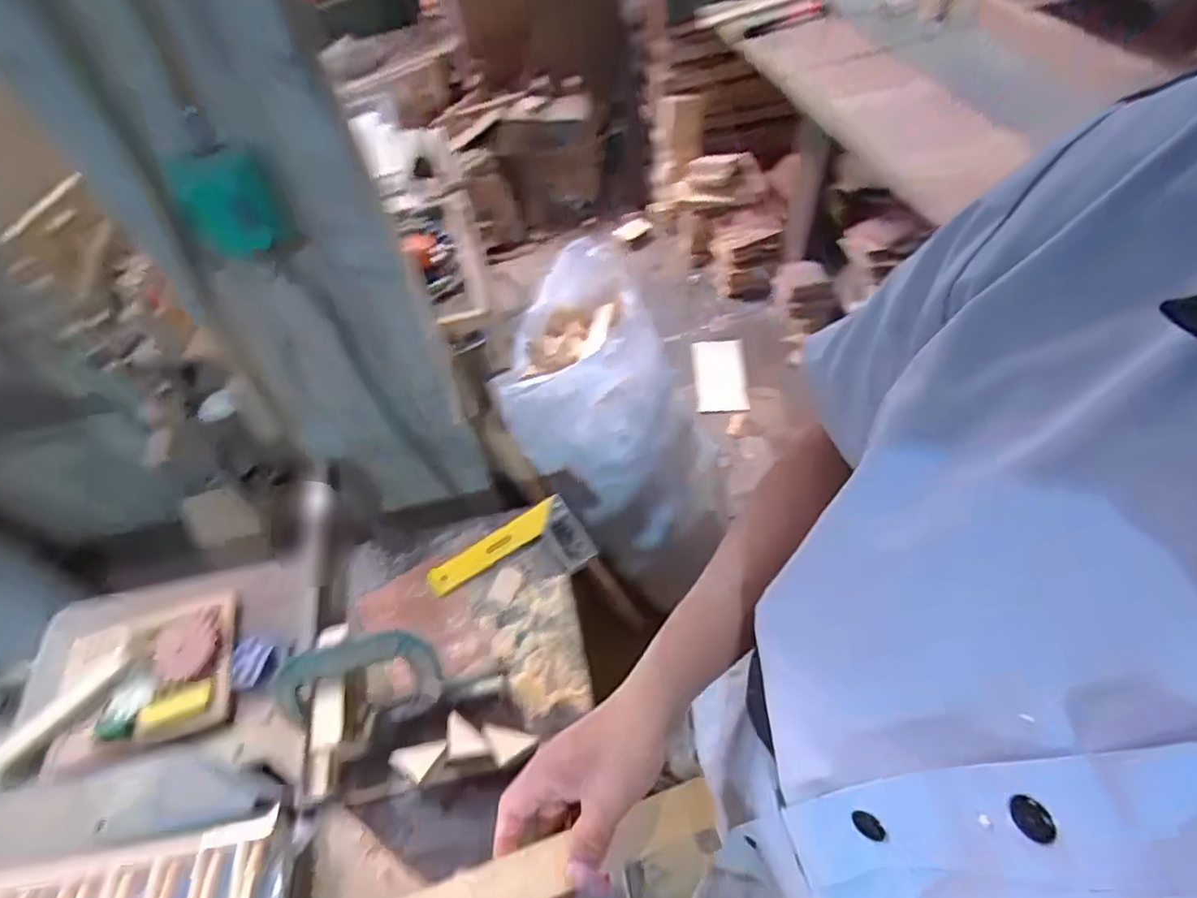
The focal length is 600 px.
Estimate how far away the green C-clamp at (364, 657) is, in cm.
64.5
